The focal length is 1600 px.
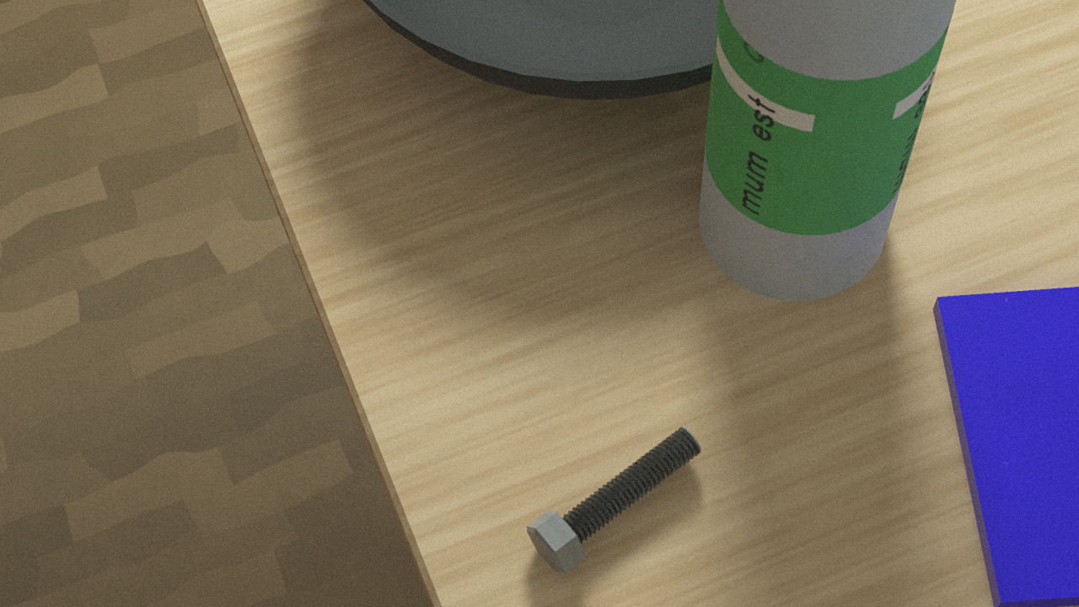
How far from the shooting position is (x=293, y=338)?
1523mm

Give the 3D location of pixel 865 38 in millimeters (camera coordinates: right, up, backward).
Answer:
(78, 64, -384)

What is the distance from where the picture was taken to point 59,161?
1631 mm

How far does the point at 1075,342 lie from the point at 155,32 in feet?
4.547

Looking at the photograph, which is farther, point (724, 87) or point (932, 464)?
point (932, 464)

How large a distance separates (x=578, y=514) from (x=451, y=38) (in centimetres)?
17.2

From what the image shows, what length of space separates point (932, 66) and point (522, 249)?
0.499ft

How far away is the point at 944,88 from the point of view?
0.536 m

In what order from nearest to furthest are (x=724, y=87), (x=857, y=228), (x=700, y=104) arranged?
(x=724, y=87), (x=857, y=228), (x=700, y=104)

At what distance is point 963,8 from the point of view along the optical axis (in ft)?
1.810

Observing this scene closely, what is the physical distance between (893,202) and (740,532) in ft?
0.355

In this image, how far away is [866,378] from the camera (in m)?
0.486

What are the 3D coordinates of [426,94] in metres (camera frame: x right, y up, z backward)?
(-0.039, 0.071, -0.543)

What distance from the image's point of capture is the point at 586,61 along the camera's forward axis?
1.766 feet

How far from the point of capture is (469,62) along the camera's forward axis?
48.8cm

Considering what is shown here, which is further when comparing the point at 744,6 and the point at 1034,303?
the point at 1034,303

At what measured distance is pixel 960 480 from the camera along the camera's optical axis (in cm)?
46.9
